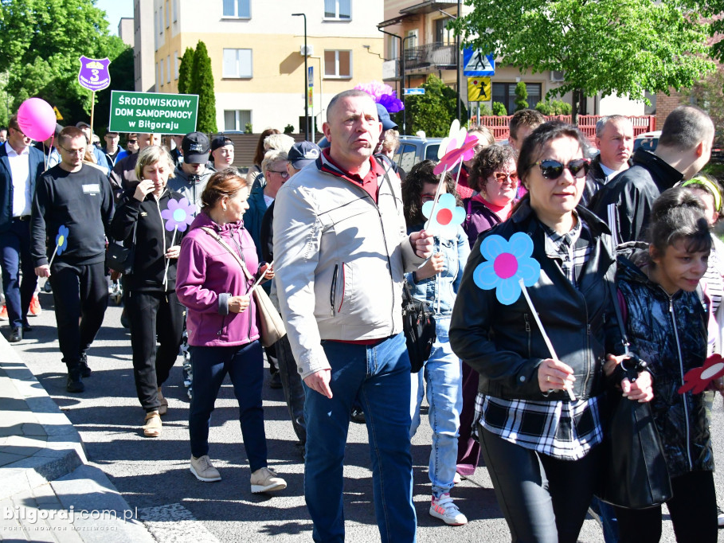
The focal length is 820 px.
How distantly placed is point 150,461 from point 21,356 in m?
3.30

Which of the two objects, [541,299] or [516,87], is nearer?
[541,299]

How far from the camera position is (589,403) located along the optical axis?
9.10 feet

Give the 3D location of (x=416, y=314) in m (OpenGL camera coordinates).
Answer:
(0.24, -0.19, -3.60)

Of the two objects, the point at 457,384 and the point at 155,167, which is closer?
the point at 457,384

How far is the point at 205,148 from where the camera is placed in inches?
274

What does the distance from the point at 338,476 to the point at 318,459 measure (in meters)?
0.12

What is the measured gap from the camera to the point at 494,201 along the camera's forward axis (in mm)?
4829

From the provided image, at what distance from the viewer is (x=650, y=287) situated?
2.89m

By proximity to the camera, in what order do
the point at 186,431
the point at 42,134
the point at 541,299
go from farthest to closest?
the point at 42,134
the point at 186,431
the point at 541,299

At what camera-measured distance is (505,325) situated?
2799 millimetres

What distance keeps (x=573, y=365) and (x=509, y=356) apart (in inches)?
8.5

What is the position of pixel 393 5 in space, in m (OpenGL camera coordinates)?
(2.13, 18.26, -56.31)

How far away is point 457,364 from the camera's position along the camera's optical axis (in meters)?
4.47

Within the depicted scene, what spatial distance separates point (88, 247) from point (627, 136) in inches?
170

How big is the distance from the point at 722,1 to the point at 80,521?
15.8 meters

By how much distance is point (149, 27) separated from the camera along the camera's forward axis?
66058mm

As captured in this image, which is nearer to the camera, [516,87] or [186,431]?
[186,431]

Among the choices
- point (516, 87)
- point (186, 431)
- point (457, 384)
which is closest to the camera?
point (457, 384)

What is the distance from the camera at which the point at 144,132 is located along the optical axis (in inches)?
436

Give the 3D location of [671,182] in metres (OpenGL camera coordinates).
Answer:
(1.46, 0.42, -3.88)

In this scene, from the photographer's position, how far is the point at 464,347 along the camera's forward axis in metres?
2.77

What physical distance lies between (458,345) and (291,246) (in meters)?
0.86
